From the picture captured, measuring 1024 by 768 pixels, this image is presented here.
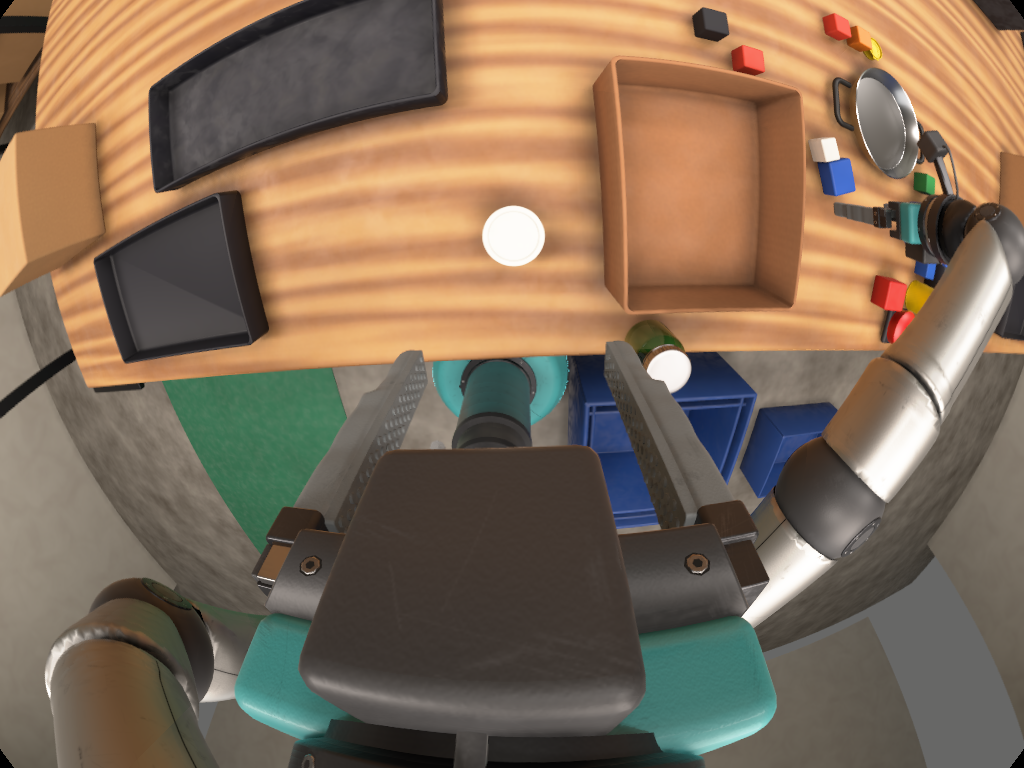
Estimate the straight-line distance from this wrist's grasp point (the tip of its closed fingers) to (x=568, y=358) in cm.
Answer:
121.0

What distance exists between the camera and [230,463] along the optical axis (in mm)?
1699

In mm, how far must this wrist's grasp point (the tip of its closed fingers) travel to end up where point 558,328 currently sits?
324

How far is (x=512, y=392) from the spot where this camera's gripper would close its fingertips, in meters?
0.629

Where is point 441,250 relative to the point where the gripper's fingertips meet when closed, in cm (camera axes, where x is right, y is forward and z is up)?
(-8.6, 26.6, 15.2)

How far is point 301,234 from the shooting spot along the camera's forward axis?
0.419 metres

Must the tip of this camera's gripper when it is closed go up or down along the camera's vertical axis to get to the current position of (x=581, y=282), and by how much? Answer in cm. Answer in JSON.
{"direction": "up", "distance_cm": 11.5}

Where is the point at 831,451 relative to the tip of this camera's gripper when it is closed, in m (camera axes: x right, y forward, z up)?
(0.206, 0.013, -0.054)

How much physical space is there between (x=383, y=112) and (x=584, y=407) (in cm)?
84.7

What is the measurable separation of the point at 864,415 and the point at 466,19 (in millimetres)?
531

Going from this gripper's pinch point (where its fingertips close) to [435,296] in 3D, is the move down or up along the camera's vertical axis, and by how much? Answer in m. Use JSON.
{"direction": "up", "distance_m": 0.100}

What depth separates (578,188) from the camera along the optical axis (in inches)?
15.52

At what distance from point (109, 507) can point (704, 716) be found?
4.915 metres

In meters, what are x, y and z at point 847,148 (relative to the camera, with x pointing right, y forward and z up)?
(0.489, 0.318, 0.343)

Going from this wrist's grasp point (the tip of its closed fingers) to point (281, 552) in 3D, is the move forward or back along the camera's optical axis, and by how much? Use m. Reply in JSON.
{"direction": "back", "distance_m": 0.101}

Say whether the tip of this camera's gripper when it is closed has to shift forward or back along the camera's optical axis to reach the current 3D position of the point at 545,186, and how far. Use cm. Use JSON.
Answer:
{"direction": "forward", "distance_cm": 22.6}

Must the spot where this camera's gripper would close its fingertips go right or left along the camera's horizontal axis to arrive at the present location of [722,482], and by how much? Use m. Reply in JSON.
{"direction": "right", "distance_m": 0.051}

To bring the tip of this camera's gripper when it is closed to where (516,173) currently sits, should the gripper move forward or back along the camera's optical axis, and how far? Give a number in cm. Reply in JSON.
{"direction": "forward", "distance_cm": 22.0}

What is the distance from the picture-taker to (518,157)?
1.242 feet

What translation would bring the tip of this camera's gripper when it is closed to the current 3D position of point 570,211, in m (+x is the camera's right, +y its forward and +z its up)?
(0.067, 0.240, 0.192)
